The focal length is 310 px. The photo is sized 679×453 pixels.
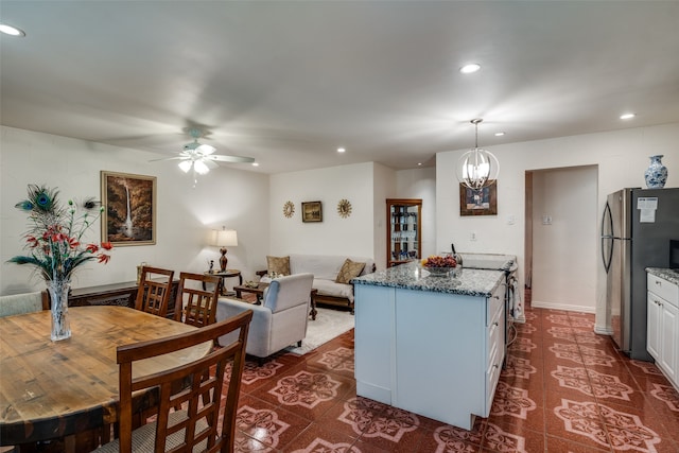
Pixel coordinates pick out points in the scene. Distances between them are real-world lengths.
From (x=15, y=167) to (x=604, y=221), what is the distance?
6.77 m

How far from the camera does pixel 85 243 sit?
3996mm

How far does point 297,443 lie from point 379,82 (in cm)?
258

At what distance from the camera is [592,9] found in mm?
1608

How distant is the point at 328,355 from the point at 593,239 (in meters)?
4.28

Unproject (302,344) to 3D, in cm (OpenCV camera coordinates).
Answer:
(-42, 135, 359)

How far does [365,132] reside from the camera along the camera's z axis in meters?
3.74

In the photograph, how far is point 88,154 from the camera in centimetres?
401

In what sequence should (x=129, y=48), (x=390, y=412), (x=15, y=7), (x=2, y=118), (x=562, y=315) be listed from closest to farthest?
(x=15, y=7) → (x=129, y=48) → (x=390, y=412) → (x=2, y=118) → (x=562, y=315)

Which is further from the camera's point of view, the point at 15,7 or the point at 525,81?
the point at 525,81

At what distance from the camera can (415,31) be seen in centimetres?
178

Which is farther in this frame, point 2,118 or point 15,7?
point 2,118

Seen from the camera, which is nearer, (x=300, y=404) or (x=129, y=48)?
(x=129, y=48)

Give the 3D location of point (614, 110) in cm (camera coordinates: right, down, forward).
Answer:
(270, -114, 308)

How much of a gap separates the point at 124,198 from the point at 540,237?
626cm

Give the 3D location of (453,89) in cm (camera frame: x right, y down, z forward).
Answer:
(93, -112, 256)

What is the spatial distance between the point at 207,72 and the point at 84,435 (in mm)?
2203

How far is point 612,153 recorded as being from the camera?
3.80m

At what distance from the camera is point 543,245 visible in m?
5.01

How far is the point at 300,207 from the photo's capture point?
20.9ft

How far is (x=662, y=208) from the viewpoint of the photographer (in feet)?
9.75

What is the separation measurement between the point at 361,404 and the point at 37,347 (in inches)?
79.3

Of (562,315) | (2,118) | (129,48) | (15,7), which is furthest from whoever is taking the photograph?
(562,315)
